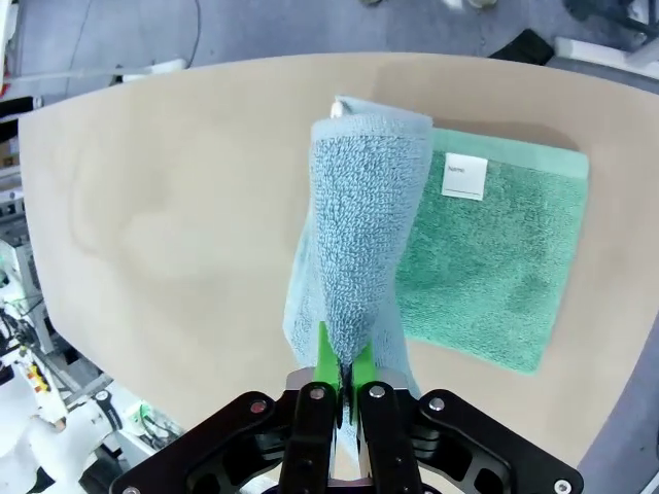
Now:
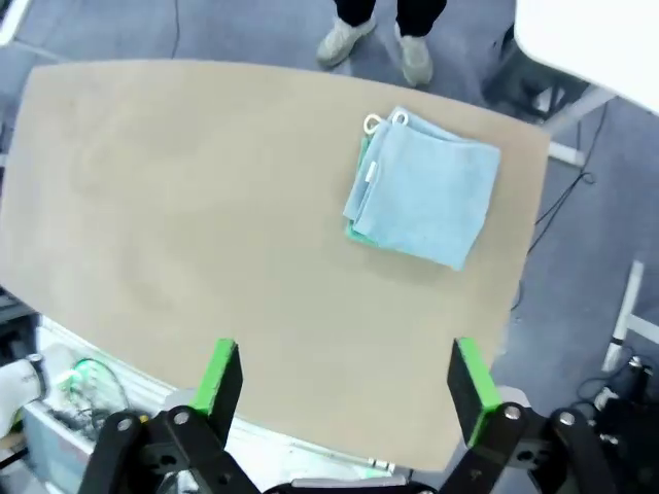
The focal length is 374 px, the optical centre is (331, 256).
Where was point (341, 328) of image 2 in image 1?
hidden
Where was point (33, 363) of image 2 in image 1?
[100, 403]
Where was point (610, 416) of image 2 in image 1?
out of view
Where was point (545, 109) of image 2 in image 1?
[645, 21]
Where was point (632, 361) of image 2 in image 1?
out of view
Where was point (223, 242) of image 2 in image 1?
[217, 314]
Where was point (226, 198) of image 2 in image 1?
[205, 260]
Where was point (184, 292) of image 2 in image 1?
[197, 364]
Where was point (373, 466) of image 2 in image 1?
out of view
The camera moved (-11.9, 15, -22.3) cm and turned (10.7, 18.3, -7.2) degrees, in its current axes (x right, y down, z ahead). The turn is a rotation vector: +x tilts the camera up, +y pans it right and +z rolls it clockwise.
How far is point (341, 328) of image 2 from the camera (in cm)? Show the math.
Same point in image 1: hidden, so can't triangulate
Depth by eye ≈ 57.5 cm
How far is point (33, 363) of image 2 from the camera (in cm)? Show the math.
Same point in image 1: (100, 403)
Lens distortion: too large to triangulate
Depth by eye ≈ 72.4 cm
